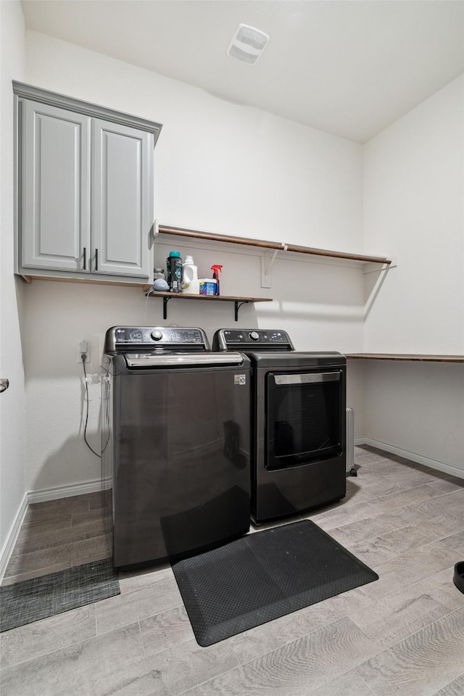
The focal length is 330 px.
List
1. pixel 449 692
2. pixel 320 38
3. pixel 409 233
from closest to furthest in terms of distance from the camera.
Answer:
pixel 449 692, pixel 320 38, pixel 409 233

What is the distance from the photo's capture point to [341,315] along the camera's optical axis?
125 inches

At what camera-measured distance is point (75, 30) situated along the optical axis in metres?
2.09

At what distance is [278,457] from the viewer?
6.01 ft

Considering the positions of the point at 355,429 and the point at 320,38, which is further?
the point at 355,429

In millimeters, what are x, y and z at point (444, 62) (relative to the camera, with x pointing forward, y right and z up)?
(2348, 1502, 2020)

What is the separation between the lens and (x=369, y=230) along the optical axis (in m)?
3.25

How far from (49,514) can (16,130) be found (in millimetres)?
2147

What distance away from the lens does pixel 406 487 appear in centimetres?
228

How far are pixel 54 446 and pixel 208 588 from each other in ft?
4.53

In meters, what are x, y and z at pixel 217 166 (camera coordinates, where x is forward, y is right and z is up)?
(2.62, -0.12, 1.44)

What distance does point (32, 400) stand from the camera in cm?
211

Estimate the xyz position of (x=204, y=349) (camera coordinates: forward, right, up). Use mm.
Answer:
(2191, -185, -7)

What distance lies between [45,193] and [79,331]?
84 cm

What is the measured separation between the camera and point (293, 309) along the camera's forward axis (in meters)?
2.93

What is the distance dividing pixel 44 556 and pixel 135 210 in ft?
6.22

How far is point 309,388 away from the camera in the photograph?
6.31ft

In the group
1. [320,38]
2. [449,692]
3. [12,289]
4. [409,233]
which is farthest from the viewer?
[409,233]

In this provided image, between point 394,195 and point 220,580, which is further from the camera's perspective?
point 394,195

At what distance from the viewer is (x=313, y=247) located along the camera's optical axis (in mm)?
2996

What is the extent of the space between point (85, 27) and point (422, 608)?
11.5ft

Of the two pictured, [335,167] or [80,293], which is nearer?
[80,293]

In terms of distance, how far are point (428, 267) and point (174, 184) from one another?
2117 mm
